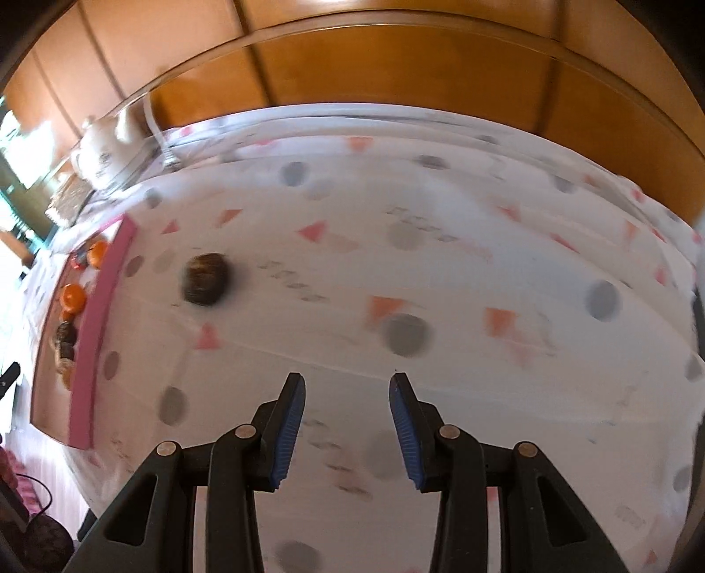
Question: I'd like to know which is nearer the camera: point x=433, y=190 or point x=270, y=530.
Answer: point x=270, y=530

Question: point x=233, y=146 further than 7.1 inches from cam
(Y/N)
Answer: Y

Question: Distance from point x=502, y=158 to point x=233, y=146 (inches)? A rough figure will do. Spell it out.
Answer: fourteen inches

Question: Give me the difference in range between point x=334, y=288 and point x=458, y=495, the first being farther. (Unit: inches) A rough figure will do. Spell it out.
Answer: six inches

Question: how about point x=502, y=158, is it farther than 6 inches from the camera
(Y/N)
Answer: Y

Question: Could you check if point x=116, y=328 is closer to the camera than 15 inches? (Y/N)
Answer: Y

